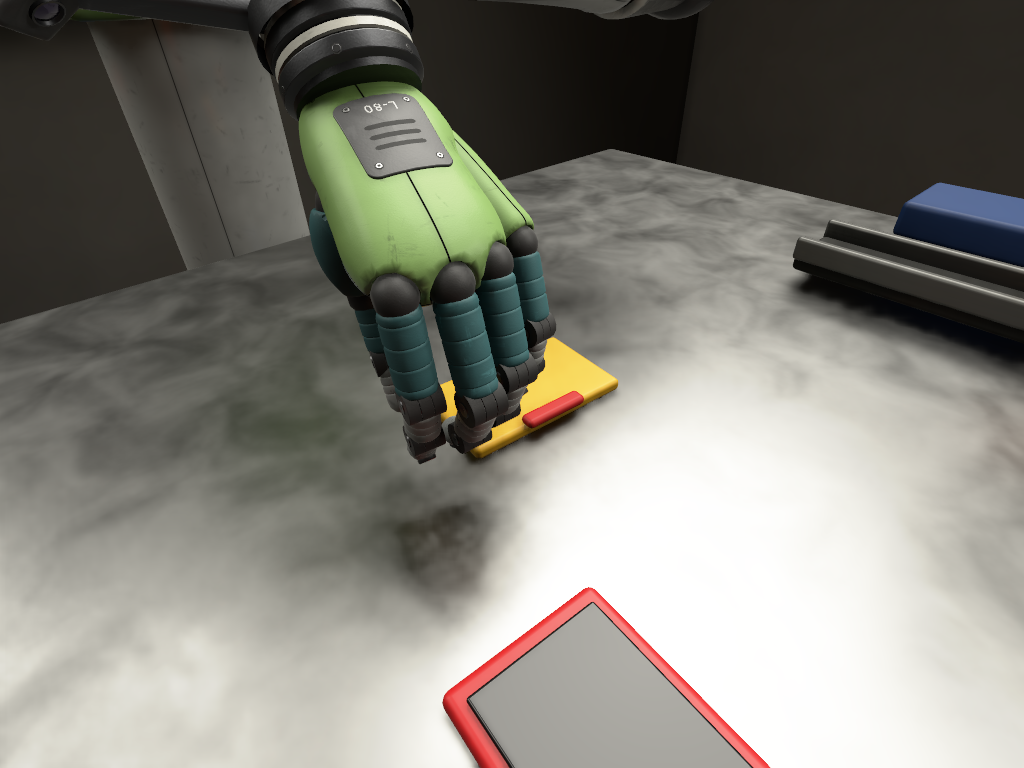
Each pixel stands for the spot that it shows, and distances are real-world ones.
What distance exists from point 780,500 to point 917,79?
216.4 centimetres

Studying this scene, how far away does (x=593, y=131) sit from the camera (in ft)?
6.87

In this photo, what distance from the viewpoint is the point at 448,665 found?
0.680ft

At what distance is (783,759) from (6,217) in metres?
1.52

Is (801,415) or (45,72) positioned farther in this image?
(45,72)

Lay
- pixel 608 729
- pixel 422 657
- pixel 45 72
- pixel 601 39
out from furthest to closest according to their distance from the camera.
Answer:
pixel 601 39, pixel 45 72, pixel 422 657, pixel 608 729

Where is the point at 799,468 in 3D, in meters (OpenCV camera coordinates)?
(0.148, 0.043, 0.284)

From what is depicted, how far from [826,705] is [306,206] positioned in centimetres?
158.3

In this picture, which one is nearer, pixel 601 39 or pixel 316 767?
pixel 316 767

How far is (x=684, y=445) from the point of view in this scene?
299 mm

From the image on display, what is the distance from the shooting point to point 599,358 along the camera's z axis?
0.37 meters

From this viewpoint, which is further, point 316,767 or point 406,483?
point 406,483

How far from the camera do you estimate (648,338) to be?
1.263 feet

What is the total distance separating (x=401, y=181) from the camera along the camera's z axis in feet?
0.65

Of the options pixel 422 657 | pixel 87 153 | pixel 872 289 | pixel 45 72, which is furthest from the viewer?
pixel 87 153

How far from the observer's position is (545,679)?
0.19 metres

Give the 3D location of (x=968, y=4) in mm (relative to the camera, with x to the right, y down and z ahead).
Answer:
(1334, -1109, 1611)

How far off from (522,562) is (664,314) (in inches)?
9.41

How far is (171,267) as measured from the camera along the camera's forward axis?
1.35 metres

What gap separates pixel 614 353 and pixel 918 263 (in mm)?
249

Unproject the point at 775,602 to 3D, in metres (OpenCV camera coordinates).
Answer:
(0.107, 0.089, 0.225)

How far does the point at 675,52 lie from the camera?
219.9cm

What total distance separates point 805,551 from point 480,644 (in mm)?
148
